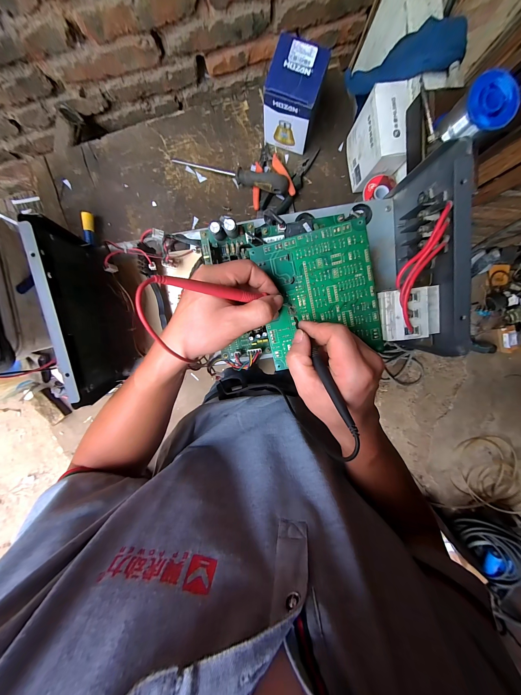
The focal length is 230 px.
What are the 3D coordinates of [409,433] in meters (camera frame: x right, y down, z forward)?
(0.772, 0.445, 1.216)

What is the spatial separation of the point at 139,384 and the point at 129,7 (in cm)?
64.2

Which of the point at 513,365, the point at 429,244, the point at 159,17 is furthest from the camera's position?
the point at 513,365

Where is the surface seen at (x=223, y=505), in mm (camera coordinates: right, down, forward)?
(-35, 152, 225)

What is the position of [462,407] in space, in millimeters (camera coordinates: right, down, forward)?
(988, 294, 1146)

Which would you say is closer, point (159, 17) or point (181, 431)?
point (181, 431)

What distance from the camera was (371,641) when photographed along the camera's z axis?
149mm

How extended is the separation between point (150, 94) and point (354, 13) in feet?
1.53

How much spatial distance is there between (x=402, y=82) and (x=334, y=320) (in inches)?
15.53

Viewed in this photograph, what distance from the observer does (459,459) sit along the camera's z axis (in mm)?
1149

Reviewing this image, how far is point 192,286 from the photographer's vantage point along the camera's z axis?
0.598 feet

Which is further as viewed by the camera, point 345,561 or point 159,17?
point 159,17

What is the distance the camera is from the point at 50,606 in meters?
0.15

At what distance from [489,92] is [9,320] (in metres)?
0.66

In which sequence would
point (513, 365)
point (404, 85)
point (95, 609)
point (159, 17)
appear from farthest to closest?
point (513, 365), point (159, 17), point (404, 85), point (95, 609)

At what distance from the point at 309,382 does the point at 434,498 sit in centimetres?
144.3

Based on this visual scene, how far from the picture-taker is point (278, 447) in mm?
299

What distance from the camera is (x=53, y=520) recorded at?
200 mm

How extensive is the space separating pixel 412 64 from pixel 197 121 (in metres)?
0.36

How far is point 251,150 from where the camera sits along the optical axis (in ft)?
1.51

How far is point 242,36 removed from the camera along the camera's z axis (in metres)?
0.48

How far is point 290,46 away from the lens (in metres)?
0.34

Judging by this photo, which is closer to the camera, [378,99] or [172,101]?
[378,99]
